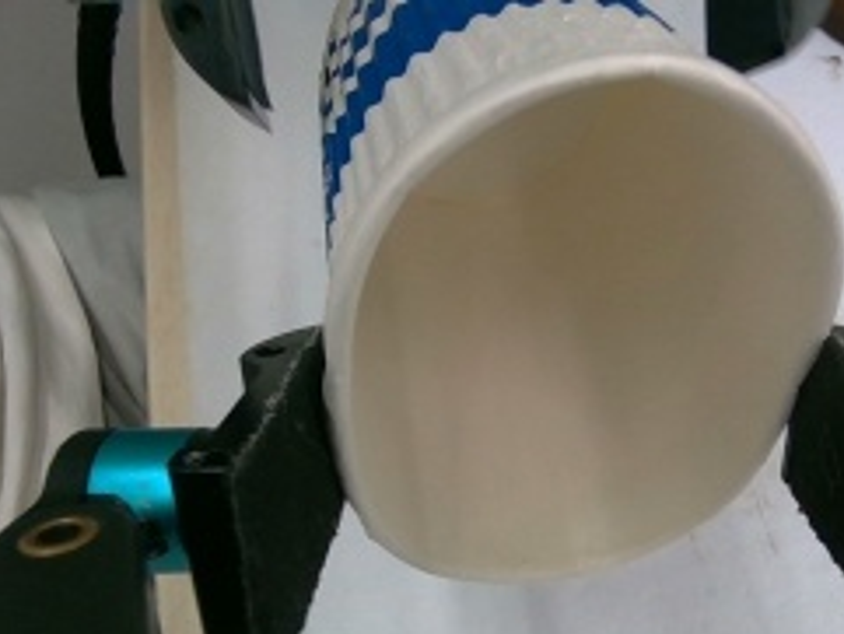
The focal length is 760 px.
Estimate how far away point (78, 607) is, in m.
0.061
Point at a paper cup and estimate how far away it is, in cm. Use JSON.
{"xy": [583, 359], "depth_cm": 12.3}
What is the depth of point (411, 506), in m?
0.107
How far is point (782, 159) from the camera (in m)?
0.091
